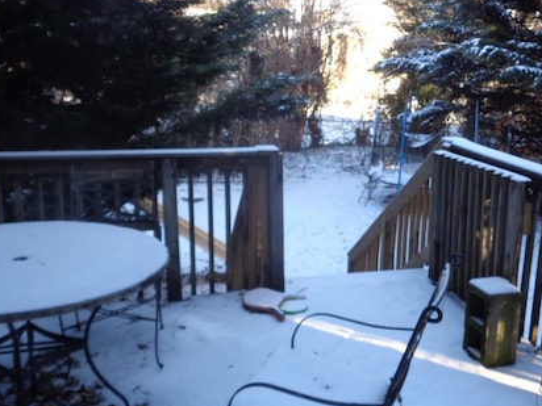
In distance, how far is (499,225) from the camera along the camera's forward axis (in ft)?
8.67

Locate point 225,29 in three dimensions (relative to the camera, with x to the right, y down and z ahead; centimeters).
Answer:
(-48, -183, 531)

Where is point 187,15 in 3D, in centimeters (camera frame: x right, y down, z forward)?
(-87, -197, 527)

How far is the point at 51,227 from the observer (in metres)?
2.43

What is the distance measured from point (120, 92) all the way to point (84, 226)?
2.59 m

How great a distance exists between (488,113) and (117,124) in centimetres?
618

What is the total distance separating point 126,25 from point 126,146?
1131mm

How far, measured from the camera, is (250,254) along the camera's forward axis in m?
3.30

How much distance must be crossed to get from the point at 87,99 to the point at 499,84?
6206mm

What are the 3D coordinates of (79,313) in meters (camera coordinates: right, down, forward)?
(-1.12, 0.64, 3.06)

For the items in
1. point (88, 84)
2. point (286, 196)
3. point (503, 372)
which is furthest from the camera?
point (286, 196)

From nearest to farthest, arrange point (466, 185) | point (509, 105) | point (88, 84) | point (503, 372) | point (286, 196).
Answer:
point (503, 372) → point (466, 185) → point (88, 84) → point (509, 105) → point (286, 196)

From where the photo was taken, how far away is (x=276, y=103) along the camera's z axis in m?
5.64

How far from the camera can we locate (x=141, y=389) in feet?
7.80

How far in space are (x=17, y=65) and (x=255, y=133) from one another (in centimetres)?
819

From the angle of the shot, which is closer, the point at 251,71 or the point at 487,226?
the point at 487,226

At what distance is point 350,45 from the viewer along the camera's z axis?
46.3ft

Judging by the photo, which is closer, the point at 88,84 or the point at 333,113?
the point at 88,84

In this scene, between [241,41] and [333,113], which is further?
[333,113]

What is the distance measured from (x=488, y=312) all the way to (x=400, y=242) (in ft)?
6.32

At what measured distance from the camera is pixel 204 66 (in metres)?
4.90

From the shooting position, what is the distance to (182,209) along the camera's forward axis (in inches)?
337

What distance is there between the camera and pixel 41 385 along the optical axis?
2394mm
